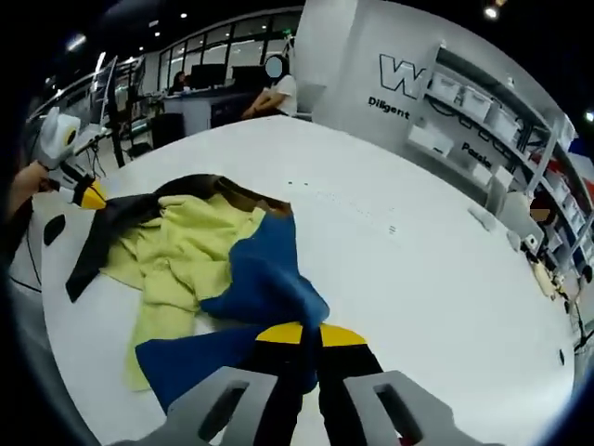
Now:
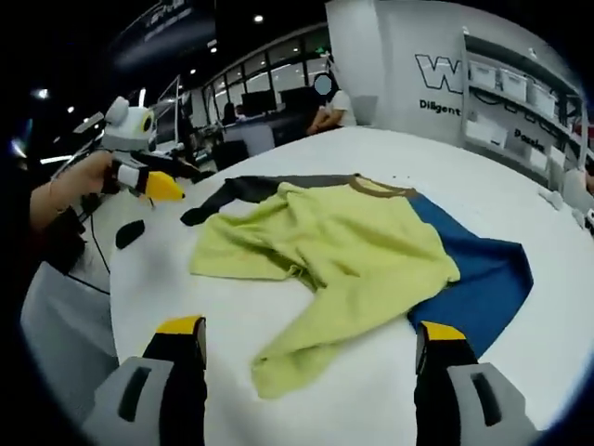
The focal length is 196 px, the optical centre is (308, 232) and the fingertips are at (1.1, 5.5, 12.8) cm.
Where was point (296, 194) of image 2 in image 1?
[177, 205]
